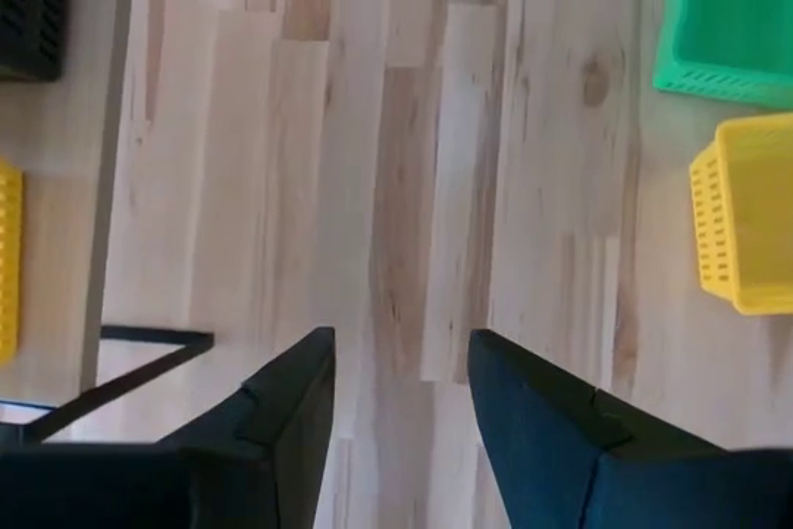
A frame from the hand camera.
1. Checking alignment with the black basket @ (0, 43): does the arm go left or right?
left
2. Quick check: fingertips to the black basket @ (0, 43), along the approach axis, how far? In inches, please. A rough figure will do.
Around 4 inches forward.
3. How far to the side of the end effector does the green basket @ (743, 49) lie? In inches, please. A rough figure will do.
Estimate: 10 inches to the right.
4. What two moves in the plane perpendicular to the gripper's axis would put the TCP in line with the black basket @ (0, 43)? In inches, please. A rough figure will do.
Move 6 inches to the left and 3 inches up.
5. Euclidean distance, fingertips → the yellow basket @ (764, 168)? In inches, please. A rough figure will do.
14 inches.
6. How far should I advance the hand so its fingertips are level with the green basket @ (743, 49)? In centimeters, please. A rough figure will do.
About 27 centimeters along the axis.
